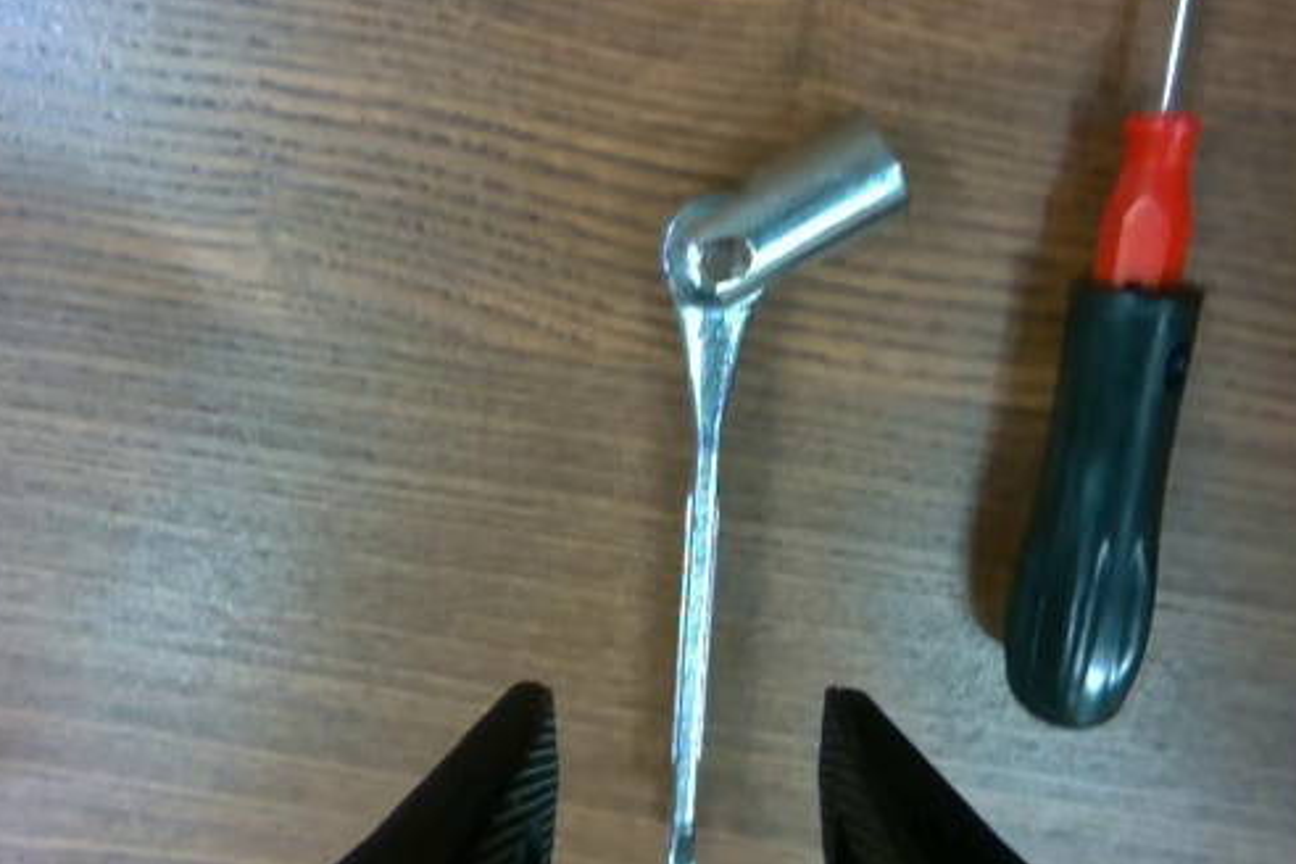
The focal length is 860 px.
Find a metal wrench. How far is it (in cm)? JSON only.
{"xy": [817, 196], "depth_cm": 12.2}
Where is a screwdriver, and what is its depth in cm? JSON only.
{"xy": [1081, 609], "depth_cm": 13.4}
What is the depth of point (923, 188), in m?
0.132
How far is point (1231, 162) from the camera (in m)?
0.131
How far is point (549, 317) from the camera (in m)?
0.138
